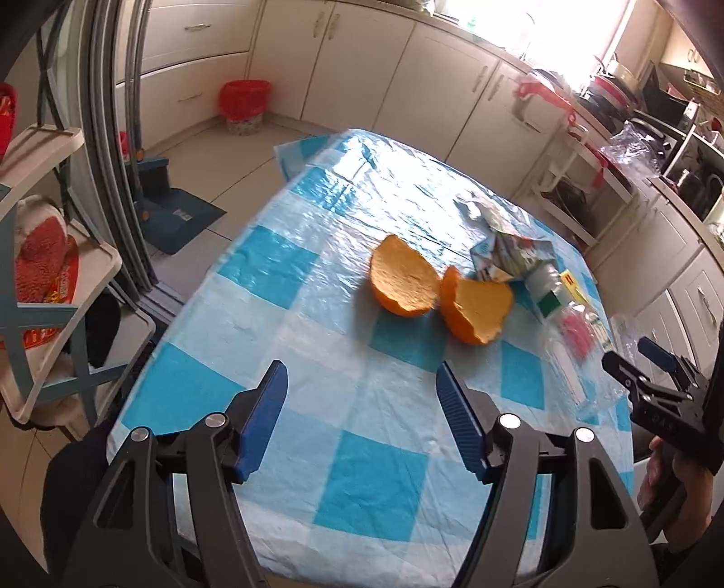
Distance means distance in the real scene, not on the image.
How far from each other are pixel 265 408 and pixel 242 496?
2.45 inches

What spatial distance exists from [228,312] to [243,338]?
0.065 ft

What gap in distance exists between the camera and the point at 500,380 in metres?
0.191

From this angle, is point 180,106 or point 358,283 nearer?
point 358,283

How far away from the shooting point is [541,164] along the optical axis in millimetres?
930

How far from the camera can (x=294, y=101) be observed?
1099 mm

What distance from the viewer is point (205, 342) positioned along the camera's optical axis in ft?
0.456

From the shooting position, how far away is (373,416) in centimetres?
14.8

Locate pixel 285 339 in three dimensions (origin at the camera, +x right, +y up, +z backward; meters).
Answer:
(-0.044, -0.027, -0.159)

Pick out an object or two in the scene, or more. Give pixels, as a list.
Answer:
- clear bottle (571, 343)

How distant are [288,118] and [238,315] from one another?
4.562 ft

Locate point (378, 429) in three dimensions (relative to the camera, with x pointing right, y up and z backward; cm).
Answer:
(1.0, -7.6, -14.3)

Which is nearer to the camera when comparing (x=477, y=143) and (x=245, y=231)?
(x=245, y=231)

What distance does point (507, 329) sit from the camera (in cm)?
22.7

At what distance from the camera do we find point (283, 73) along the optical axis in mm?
989

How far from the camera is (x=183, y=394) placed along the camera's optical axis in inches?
4.62

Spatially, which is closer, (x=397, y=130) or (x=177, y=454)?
(x=177, y=454)

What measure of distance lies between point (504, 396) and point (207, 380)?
20.2 cm
